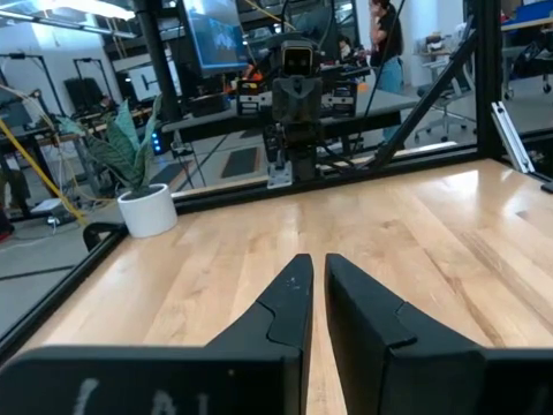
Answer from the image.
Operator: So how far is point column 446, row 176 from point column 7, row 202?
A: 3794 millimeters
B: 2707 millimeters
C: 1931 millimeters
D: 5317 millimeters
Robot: D
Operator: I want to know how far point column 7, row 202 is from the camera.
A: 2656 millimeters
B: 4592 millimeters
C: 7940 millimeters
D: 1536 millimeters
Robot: B
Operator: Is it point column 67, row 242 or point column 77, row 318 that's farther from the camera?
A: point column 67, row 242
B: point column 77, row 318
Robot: A
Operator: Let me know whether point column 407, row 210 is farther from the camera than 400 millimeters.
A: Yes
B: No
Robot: A
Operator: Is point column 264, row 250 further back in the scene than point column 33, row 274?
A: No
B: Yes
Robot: A
